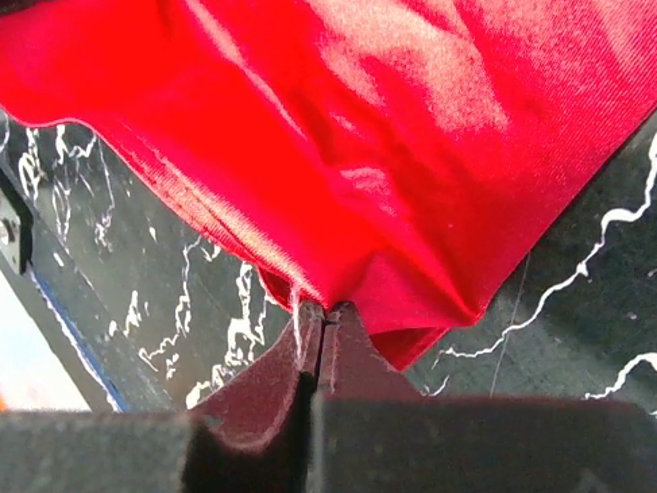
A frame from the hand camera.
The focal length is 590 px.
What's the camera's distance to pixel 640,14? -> 11.8 cm
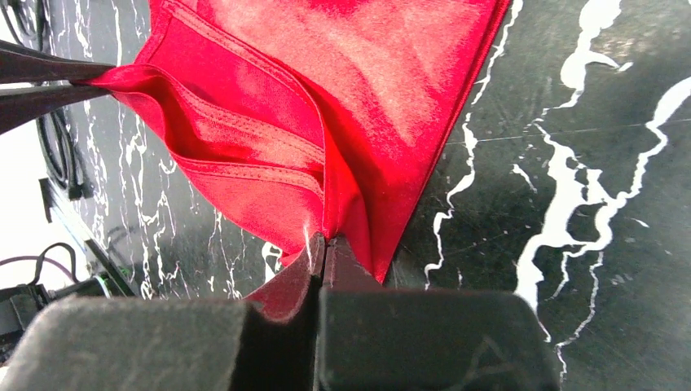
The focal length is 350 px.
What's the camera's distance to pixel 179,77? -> 23.5 cm
